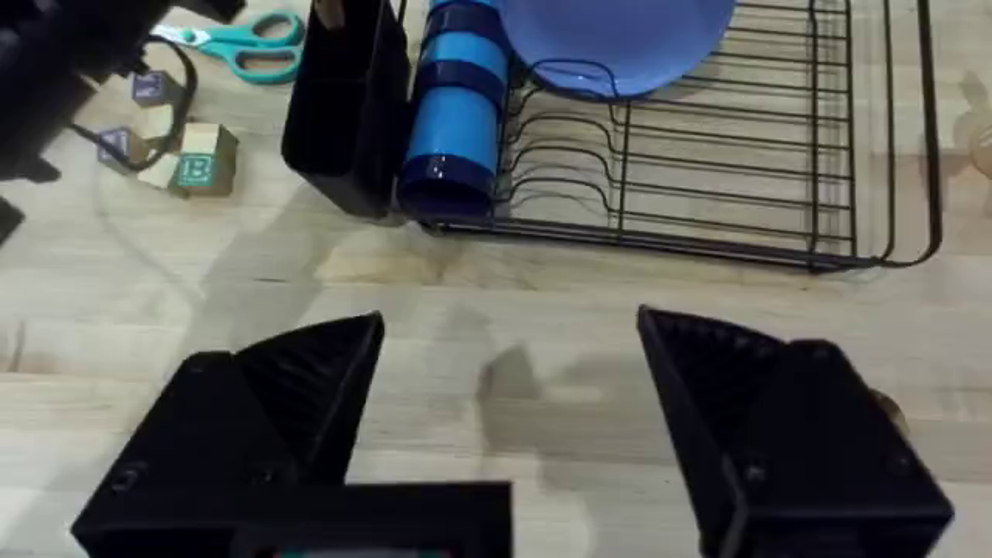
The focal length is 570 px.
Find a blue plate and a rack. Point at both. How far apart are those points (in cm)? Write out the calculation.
Blue plate: at (622, 31), depth ~ 47.0 cm
Rack: at (729, 171), depth ~ 50.6 cm
Difference in the image plane ~ 15.0 cm
Depth difference = 50.6 - 47.0 = 3.6 cm
Straight-line distance = sqrt(difference in the image plane**2 + depth difference**2) = sqrt(15.0**2 + 3.6**2) = 15.4 cm
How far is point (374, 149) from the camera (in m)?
0.41
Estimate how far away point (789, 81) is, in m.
0.53
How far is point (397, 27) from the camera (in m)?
0.45
